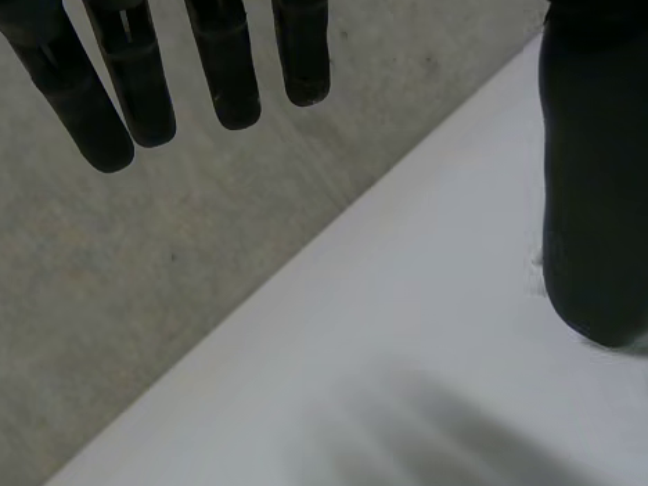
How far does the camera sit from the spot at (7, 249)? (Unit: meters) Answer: around 0.587 m
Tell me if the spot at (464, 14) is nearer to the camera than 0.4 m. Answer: no
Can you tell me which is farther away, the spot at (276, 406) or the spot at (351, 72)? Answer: the spot at (351, 72)
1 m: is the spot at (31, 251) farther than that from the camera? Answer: no
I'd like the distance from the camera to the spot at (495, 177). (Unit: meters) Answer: around 0.491 m
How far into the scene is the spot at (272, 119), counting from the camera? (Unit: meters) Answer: around 0.672 m
